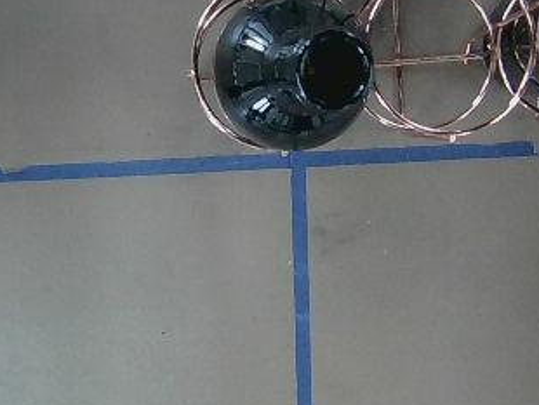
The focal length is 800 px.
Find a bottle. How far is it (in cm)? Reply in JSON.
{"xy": [292, 59], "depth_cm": 26.6}
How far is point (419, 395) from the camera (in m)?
0.54
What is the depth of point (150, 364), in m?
0.53
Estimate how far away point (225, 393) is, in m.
0.54
